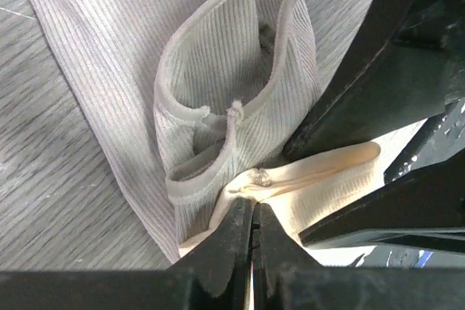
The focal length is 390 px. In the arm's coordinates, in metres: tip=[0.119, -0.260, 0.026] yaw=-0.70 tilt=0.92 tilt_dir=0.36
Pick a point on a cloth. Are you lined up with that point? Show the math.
Cloth: at (198, 30)
Spot straight below the gripper: (229, 201)
Error right in the picture ≈ -0.022 m
Error up in the picture ≈ 0.063 m
Picture right, in the arm's axes = (cos(yaw), sin(yaw)) = (cos(-0.70), sin(-0.70)) = (0.765, -0.644)
Picture up, in the arm's axes = (-sin(yaw), cos(yaw)) = (0.644, 0.765)
Move = error right · picture right + error up · picture up = -0.022 · (0.765, -0.644) + 0.063 · (0.644, 0.765) = (0.024, 0.062) m
Target = tip + move = (0.119, -0.260) + (0.024, 0.062) = (0.143, -0.198) m
Distance to move = √(0.024² + 0.062²) = 0.066 m
Lined up (within 0.02 m)? 0.066 ≥ 0.02, so no
